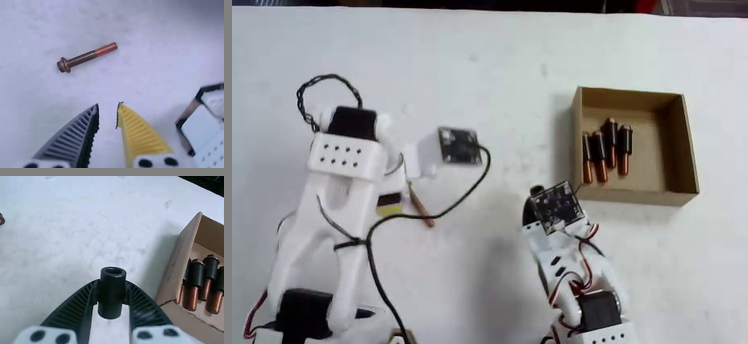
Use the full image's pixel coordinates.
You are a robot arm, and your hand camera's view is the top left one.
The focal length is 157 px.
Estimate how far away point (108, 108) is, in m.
0.232
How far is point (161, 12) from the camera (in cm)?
17.9
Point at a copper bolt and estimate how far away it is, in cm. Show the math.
Location: (85, 57)
Edge pixels: (57, 67), (112, 51)
Apparent span = sqrt((112 - 57)**2 + (67 - 51)**2) = 57 px
Real span ~ 7.3 cm
Depth = focal length * real span / apparent span = 157 * 7.3 / 57 = 20.1 cm
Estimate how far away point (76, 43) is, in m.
0.193
